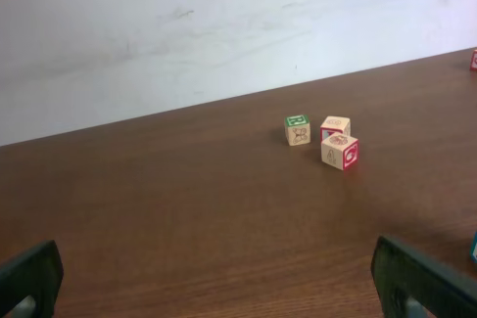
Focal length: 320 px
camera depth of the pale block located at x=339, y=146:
0.364 m
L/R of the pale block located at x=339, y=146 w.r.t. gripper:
Right
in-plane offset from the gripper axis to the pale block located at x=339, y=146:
Right: 0.138 m, then down: 0.092 m
